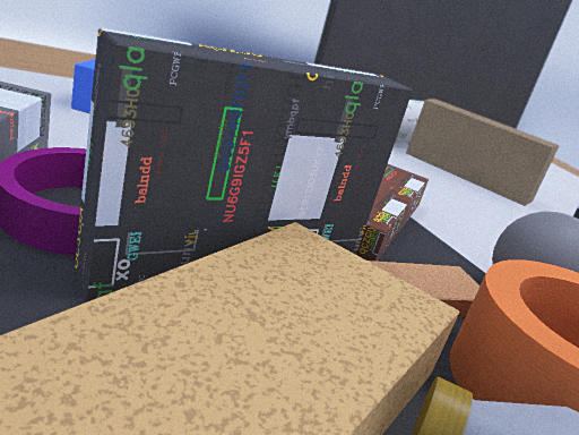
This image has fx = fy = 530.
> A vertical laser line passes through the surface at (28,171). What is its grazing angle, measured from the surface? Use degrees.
0
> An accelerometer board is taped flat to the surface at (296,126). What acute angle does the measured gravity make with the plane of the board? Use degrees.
0
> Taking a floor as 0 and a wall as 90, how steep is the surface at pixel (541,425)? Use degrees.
24
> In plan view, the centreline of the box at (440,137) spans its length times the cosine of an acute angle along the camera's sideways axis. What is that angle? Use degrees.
40
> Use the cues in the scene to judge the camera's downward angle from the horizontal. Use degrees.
24
